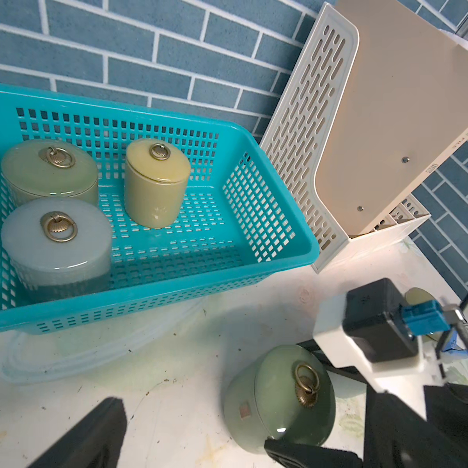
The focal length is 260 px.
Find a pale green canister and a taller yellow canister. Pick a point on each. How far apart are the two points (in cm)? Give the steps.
Pale green canister: at (50, 170), depth ≈ 25.5 cm
Taller yellow canister: at (156, 183), depth ≈ 31.8 cm
Difference in the image plane ≈ 8.1 cm
Depth difference = 31.8 - 25.5 = 6.3 cm
Distance = sqrt(difference in the image plane^2 + depth difference^2) = sqrt(8.1^2 + 6.3^2) = 10.3 cm
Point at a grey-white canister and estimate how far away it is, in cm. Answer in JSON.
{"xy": [57, 243], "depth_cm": 21.8}
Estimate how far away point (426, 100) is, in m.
0.32
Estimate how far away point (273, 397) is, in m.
0.21
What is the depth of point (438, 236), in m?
0.69
